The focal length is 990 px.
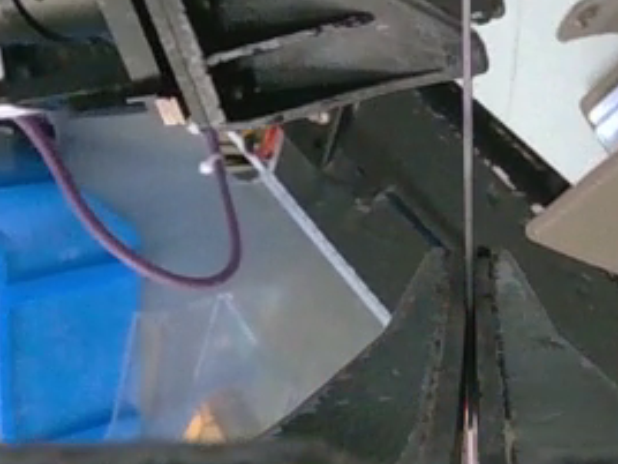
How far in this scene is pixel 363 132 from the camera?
53.4 centimetres

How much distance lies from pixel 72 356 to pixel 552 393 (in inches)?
28.21

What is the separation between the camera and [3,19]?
30.5cm

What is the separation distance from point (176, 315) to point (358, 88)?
0.482 m

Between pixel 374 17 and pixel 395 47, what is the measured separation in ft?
0.036

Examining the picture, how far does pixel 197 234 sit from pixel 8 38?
39.6cm

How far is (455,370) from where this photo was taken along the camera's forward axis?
0.321 feet

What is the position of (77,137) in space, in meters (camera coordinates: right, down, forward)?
(-0.185, -0.080, 0.853)

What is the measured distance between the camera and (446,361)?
9.9 centimetres

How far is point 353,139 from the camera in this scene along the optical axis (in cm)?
54.2

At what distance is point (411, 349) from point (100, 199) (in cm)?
75.7

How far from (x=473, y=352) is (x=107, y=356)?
0.711 m

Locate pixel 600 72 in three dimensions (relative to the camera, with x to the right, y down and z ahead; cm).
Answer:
(12.2, -6.6, 39.7)

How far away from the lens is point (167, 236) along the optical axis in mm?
749

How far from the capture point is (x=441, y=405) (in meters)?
0.088

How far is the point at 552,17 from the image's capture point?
1.350 ft

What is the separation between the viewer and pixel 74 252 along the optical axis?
2.527 feet

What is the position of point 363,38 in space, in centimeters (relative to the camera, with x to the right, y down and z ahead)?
(1.6, -5.6, 28.4)
